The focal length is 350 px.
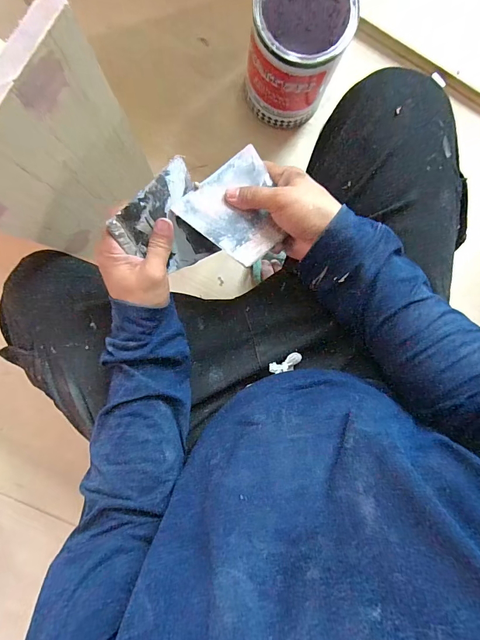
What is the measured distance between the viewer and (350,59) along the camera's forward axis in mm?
722

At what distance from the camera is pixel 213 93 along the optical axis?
2.406ft

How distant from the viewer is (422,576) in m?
0.24

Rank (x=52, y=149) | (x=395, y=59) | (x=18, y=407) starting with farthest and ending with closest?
(x=18, y=407) > (x=395, y=59) > (x=52, y=149)

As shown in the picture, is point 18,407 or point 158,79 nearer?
point 158,79

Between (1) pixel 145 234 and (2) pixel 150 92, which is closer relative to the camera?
(1) pixel 145 234

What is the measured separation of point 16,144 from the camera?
0.29m

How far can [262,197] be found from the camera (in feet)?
1.16

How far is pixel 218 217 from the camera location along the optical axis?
1.224ft

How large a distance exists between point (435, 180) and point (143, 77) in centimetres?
64.5

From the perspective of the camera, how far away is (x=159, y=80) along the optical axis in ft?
2.39

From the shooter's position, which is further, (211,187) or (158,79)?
(158,79)

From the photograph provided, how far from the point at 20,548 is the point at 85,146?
2.769ft

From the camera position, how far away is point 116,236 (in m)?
0.35

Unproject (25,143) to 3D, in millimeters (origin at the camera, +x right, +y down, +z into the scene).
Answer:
(-184, -152, 301)

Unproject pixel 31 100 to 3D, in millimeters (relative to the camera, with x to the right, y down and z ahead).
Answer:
(-166, -176, 280)

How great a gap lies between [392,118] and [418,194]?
8.2 cm

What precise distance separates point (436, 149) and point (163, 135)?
571mm

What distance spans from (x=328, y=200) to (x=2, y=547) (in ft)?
3.02

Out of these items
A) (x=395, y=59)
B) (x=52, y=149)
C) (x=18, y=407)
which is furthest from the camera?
(x=18, y=407)

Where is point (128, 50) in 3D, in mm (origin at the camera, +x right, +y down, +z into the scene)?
(-229, -551, 716)

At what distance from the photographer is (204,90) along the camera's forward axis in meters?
0.73

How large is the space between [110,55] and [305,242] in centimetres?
66.5
